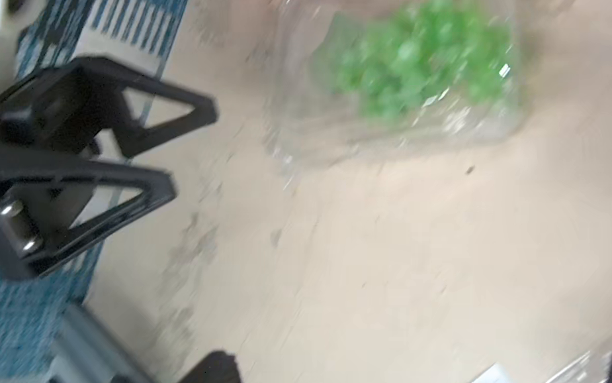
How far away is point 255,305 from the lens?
0.471 m

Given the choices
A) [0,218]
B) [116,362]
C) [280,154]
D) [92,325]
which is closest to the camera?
[0,218]

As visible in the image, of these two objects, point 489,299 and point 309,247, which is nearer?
point 489,299

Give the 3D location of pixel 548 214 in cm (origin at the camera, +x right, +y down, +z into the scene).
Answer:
(15.5, 1.5, 26.3)

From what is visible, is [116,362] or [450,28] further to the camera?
[116,362]

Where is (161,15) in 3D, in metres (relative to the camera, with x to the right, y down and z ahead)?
(-0.227, -0.273, 0.790)

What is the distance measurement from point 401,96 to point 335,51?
73 mm

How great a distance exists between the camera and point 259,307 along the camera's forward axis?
466 millimetres

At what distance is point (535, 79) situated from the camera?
0.925 ft

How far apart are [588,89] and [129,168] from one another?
0.904ft

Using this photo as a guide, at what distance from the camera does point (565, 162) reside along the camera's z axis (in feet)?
0.848

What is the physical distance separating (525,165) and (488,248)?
5.9 centimetres

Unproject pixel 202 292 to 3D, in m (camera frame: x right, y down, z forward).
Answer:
(-0.102, 0.097, 0.544)

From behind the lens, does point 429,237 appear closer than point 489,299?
No

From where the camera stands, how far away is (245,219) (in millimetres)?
511

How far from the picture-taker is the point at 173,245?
0.612 meters

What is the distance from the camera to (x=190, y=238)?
1.926ft

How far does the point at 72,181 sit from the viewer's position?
0.267 metres

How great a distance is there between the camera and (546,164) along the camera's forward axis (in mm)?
268

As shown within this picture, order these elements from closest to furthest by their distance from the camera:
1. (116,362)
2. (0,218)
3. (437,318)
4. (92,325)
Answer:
(0,218), (437,318), (116,362), (92,325)

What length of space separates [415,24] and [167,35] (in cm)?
59.7

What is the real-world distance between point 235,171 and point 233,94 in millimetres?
100

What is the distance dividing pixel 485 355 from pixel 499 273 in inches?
1.92
